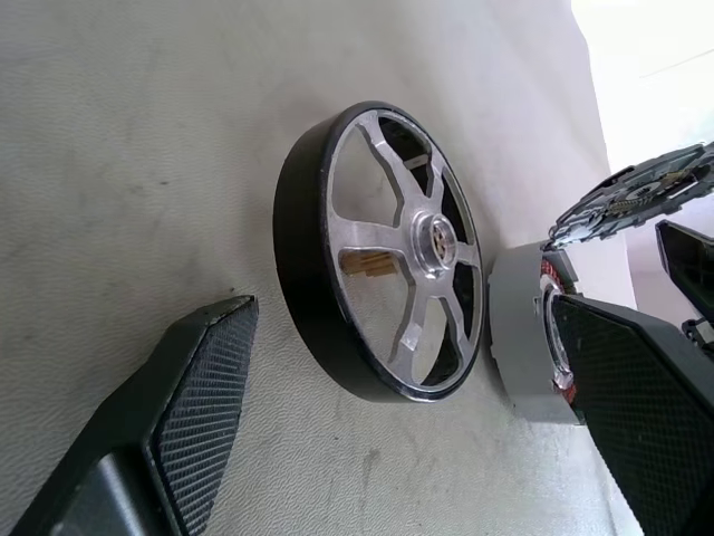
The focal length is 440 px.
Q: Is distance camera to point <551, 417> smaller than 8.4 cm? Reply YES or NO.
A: NO
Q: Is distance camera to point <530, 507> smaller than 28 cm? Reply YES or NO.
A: YES
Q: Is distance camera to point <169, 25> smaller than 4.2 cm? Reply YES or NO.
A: NO
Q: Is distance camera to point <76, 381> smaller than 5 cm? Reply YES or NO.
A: NO
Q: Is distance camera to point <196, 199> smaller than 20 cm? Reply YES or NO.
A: YES
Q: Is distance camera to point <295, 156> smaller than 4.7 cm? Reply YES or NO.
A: NO
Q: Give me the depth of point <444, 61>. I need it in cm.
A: around 23.1 cm
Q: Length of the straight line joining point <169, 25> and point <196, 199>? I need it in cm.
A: around 4.4 cm
